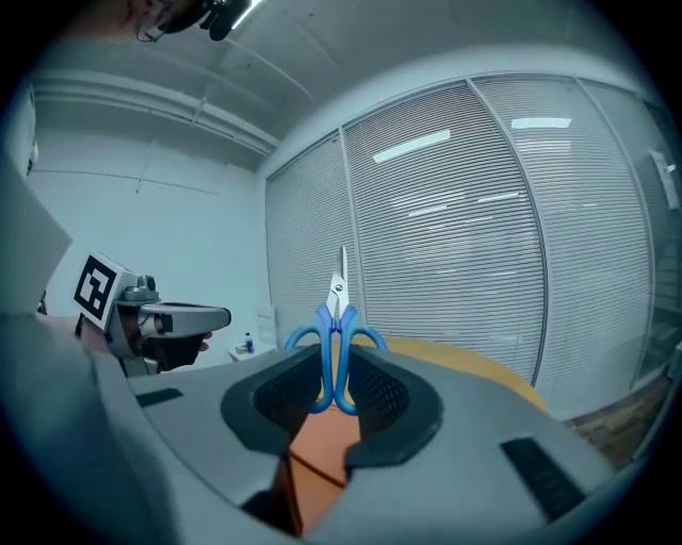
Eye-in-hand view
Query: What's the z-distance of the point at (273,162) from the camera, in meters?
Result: 1.682m.
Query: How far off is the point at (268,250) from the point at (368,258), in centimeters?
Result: That's roughly 118.6cm.
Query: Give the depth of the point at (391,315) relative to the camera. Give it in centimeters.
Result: 96.1cm or so.
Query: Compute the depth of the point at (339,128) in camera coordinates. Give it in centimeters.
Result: Roughly 114.7cm from the viewpoint.
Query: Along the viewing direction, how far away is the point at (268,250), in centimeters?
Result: Estimated at 168.8cm.
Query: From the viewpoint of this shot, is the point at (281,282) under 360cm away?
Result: Yes
